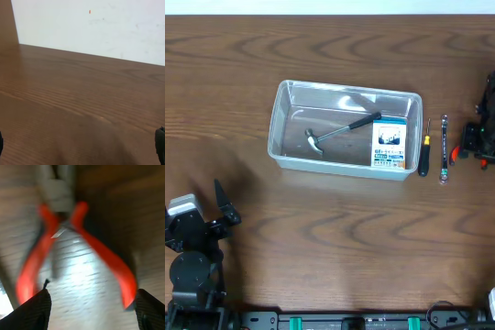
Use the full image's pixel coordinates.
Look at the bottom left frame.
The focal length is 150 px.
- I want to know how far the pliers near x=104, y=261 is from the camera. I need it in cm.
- 8.4 cm
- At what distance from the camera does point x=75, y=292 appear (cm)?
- 10.9 cm
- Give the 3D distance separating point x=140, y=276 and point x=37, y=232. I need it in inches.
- 2.9 in
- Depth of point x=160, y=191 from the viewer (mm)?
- 75 mm
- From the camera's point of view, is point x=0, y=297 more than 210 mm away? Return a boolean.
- False
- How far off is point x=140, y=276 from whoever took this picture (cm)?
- 10.0 cm
